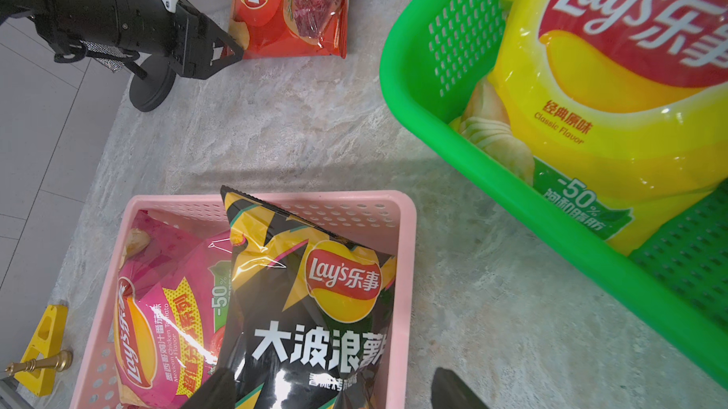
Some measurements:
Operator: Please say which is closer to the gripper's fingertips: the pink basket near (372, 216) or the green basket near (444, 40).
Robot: the pink basket
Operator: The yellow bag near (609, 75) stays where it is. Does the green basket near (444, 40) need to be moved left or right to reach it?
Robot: right
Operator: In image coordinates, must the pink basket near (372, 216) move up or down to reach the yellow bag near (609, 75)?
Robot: up
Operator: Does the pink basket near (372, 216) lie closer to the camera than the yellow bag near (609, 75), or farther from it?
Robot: farther
